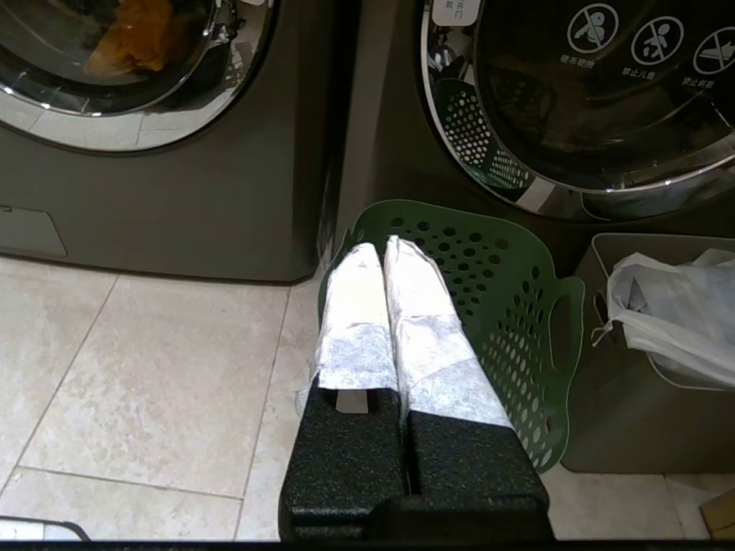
How far from the surface at 108,474 is the surface at 681,246 (metres)?
=> 0.94
Is the surface at 560,474 out past 2 m from the camera?
=> no
Give me the depth of the surface at 572,335. (Unit: metres)
=> 0.57
Is the distance from the camera to the surface at 31,221 greater than the distance to the surface at 108,474?
=> yes
depth of the surface at 107,40
(Unit: metres)
=> 0.72
Let me know the depth of the surface at 681,246. (Unit: metres)
=> 0.81
Compute the norm of the vector from the surface at 31,221 to the surface at 409,132. (Unit: metres)
=> 0.68
